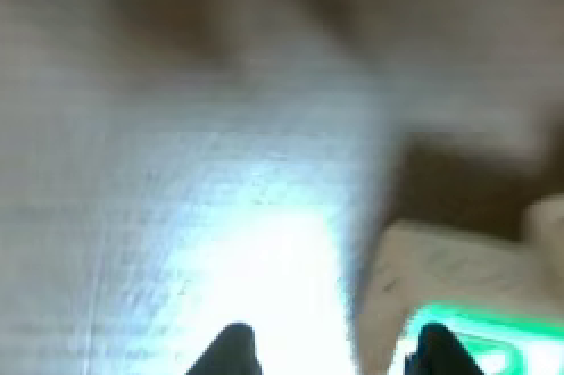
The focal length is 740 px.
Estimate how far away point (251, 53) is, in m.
0.133
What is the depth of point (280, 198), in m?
0.141
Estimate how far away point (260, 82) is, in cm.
13.4
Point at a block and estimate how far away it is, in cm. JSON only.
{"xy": [462, 271], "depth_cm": 12.9}
